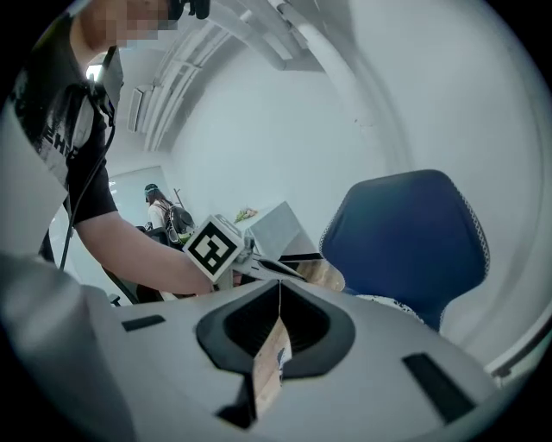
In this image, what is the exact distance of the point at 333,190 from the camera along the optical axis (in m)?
1.076

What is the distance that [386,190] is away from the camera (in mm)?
271

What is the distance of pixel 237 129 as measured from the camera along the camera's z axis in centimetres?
126.9

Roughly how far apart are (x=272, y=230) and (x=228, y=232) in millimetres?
905

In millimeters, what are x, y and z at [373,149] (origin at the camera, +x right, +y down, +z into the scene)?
(412, -300, 445)

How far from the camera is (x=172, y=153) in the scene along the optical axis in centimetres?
212.7

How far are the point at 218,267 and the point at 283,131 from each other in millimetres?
1276

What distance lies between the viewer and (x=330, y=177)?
104.5 centimetres

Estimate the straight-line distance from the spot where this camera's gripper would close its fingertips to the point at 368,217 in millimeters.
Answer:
338

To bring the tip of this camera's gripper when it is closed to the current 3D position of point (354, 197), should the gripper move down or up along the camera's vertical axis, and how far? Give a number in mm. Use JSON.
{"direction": "up", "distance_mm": 118}

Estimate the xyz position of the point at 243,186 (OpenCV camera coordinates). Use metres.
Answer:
(-0.404, -0.408, 1.528)

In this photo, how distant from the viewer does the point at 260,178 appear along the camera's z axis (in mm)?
1379

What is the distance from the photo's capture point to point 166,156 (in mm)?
2184

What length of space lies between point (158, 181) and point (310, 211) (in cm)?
291.2

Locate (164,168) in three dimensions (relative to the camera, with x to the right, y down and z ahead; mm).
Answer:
(-2384, -1077, 2147)

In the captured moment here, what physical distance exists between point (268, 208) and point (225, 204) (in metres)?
0.837

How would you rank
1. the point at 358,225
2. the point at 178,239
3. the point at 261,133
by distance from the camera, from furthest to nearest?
the point at 261,133 > the point at 178,239 > the point at 358,225

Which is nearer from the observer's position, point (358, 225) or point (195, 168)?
point (358, 225)

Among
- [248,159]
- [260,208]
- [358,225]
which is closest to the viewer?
[358,225]

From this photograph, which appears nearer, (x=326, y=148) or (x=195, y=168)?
(x=326, y=148)

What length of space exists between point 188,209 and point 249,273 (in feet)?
9.464

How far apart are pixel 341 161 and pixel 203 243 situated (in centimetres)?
113.2

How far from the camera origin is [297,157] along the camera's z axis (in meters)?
1.111

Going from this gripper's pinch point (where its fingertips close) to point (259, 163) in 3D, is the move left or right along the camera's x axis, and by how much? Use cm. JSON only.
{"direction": "left", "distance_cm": 18.2}

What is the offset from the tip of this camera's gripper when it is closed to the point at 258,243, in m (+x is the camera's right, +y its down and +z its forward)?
(-0.127, 0.115, 0.813)

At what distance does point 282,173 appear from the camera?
1.236 metres
